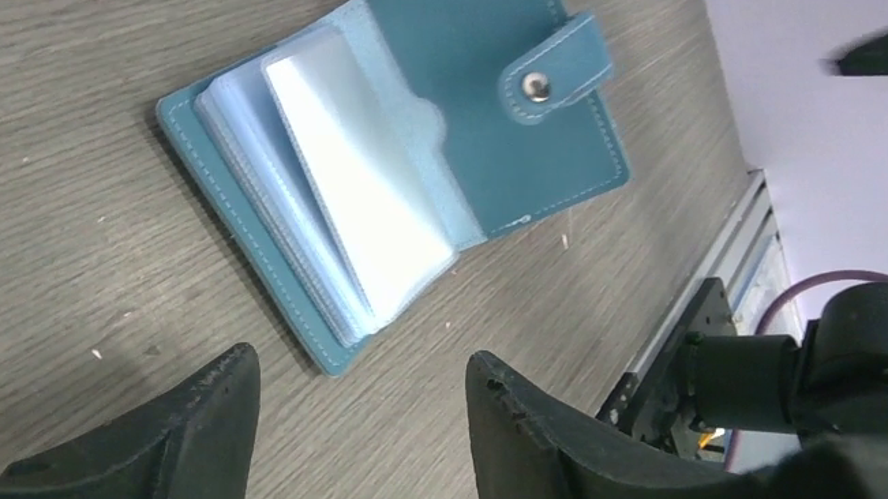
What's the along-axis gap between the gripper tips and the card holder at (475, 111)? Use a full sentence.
The axial distance from the jaws to the card holder at (475, 111) is 11.3 centimetres.
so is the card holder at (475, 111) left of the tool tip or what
no
